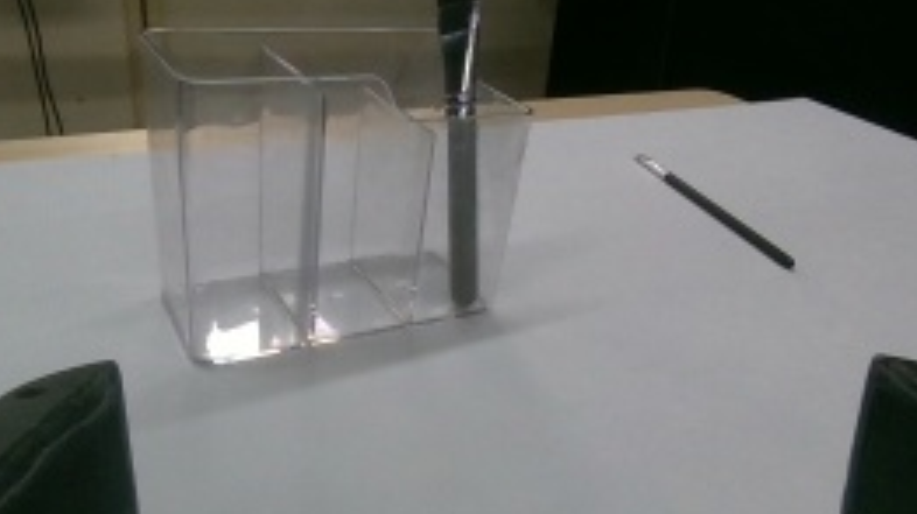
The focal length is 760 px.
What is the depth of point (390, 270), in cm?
28.1
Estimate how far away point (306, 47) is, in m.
0.278
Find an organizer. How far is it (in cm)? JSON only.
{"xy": [302, 131], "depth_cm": 23.4}
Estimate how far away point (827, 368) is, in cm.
31.5
